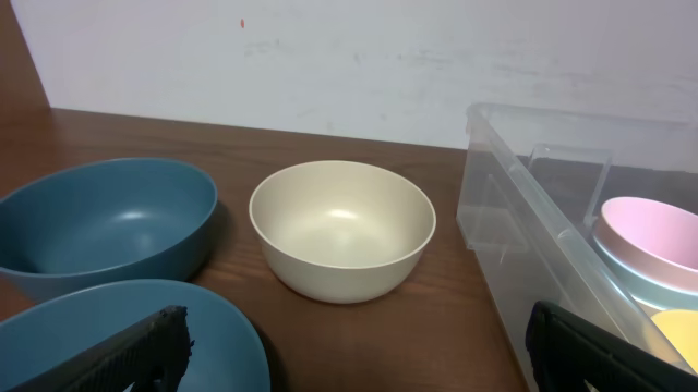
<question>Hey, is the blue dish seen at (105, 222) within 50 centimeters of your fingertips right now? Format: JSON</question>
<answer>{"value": true}</answer>
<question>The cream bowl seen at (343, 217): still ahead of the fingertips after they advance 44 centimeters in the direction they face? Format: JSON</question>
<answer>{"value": false}</answer>
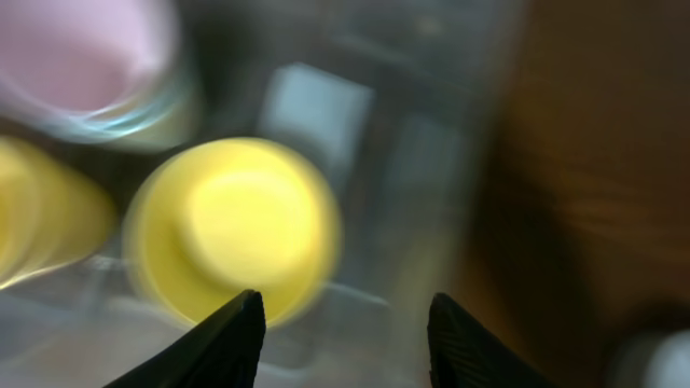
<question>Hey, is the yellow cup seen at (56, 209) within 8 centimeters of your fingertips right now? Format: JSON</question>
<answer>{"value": false}</answer>
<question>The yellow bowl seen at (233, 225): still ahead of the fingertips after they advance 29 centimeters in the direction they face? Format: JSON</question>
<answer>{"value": false}</answer>
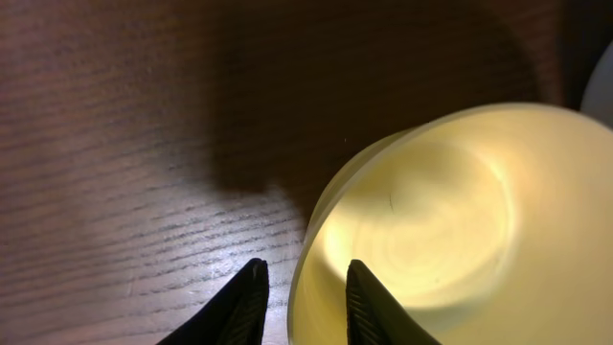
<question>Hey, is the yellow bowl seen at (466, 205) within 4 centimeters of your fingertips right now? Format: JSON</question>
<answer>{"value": false}</answer>
